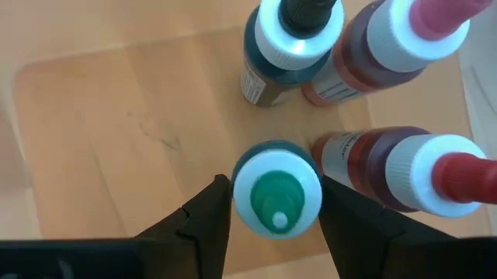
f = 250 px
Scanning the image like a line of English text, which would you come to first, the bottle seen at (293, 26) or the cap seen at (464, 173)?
the bottle
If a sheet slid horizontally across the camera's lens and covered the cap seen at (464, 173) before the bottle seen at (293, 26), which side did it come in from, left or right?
right
